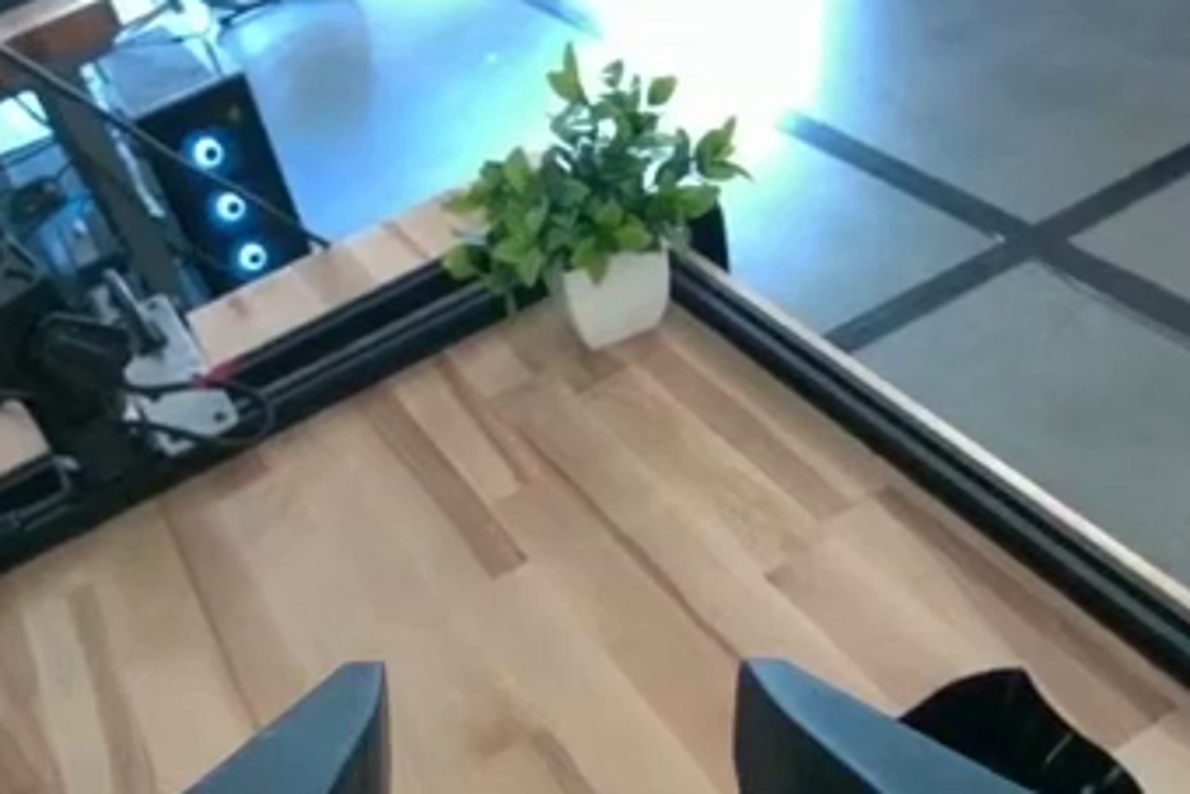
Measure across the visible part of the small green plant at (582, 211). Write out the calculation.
Physical size ≈ 14.4 cm
Edges: (527, 286), (673, 89)
Size in the image = √((673 − 527)² + (286 − 89)²) = 245 px
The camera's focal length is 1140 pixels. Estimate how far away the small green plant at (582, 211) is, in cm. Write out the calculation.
Distance = focal length × physical size ÷ size in the image = 1140 × 14.4 ÷ 245 = 67.0 cm
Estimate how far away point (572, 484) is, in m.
0.643
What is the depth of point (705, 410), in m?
0.659
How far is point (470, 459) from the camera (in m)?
0.678
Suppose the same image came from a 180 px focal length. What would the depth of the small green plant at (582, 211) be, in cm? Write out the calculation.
Distance = focal length × physical size ÷ size in the image = 180 × 14.4 ÷ 245 = 10.6 cm
